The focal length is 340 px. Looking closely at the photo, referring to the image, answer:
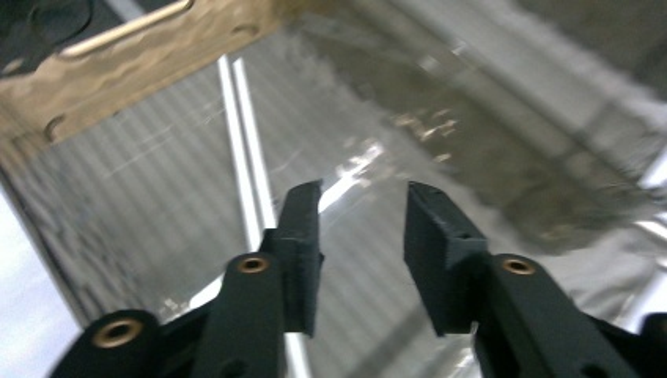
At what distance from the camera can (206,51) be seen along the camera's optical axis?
232mm

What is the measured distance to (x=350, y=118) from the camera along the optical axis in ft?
0.730

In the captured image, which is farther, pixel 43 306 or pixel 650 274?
pixel 650 274

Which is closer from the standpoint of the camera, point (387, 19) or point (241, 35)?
point (241, 35)

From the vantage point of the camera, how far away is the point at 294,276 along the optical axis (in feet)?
0.249

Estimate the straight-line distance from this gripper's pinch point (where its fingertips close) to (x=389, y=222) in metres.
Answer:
0.085

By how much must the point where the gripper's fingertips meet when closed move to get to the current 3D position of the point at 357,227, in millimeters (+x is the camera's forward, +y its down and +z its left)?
(79, 14, -4)

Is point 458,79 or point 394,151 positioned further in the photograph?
point 458,79

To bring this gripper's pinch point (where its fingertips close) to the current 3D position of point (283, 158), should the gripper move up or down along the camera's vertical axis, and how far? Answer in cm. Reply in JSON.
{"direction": "up", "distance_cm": 2.6}

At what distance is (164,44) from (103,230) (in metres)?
0.121

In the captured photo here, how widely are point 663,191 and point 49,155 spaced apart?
37.9cm

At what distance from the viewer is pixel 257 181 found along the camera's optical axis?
19.9 centimetres

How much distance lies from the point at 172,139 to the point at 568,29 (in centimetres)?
32.2

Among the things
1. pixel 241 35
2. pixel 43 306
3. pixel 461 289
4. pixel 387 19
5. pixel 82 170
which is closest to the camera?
pixel 461 289

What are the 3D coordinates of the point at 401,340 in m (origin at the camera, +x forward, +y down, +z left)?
(0.169, 0.075, -0.034)

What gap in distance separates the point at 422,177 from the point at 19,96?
0.233 meters

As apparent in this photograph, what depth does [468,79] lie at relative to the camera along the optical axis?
24.9 cm

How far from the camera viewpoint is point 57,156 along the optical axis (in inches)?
7.69

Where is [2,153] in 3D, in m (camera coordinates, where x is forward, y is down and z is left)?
(0.151, -0.016, 0.148)

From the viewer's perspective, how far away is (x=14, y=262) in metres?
0.169

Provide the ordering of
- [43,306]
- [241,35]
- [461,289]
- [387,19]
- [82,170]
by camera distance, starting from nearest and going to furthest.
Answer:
1. [461,289]
2. [43,306]
3. [82,170]
4. [241,35]
5. [387,19]

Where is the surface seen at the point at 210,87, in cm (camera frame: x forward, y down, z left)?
(22.5, -6.7, 8.2)

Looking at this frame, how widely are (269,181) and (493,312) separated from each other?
0.501 feet

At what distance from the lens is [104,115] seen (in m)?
0.209

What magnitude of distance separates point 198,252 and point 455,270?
14.4 cm

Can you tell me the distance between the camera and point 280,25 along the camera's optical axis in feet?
0.821

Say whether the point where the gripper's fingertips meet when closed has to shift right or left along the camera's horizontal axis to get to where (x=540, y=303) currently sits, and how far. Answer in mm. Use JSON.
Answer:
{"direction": "right", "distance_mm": 25}
